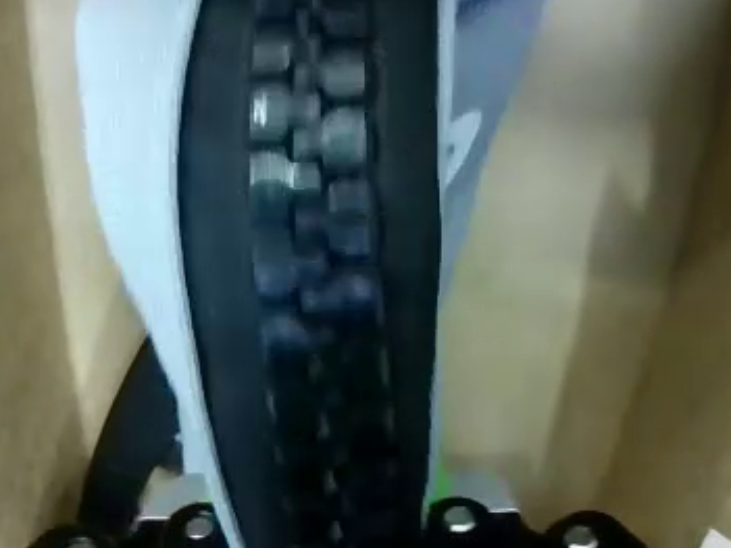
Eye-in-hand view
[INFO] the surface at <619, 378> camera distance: 228 millimeters.
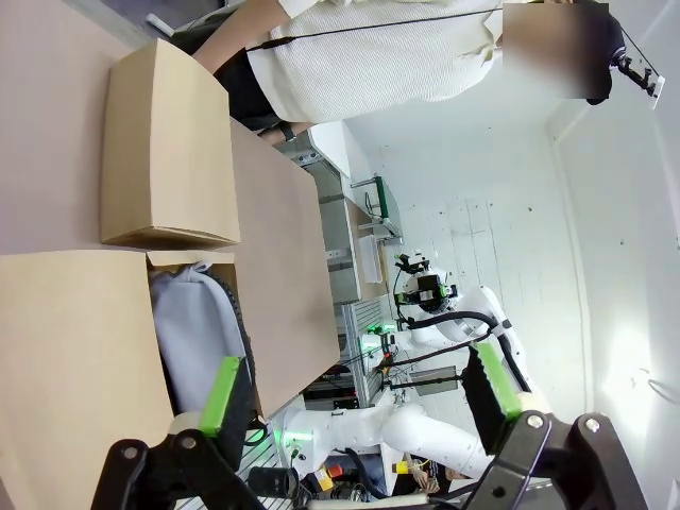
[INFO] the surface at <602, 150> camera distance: 2211 millimeters.
